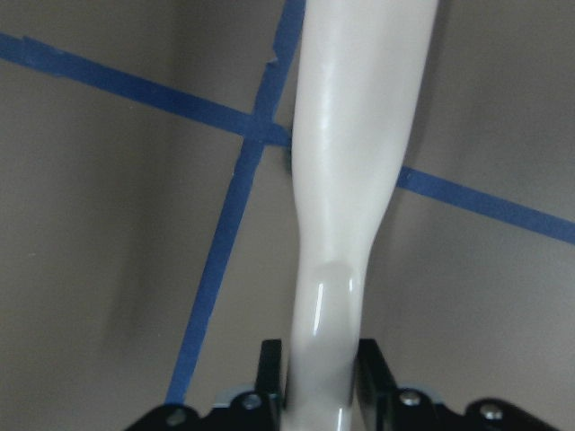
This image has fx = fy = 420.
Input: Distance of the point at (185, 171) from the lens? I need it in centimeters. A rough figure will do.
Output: Its depth is about 18 centimeters.
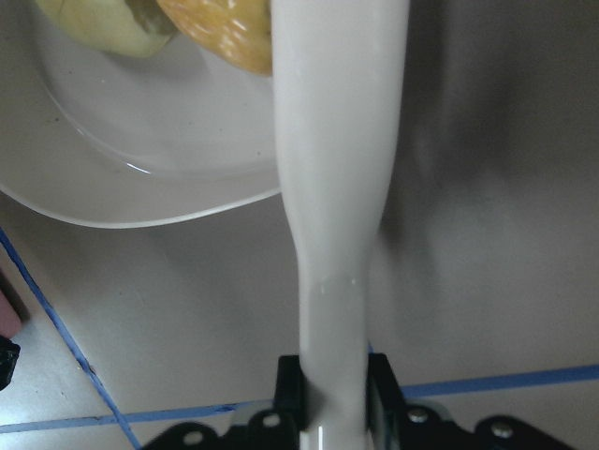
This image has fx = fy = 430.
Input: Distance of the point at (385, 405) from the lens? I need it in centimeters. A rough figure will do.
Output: Its depth is about 12 centimeters.
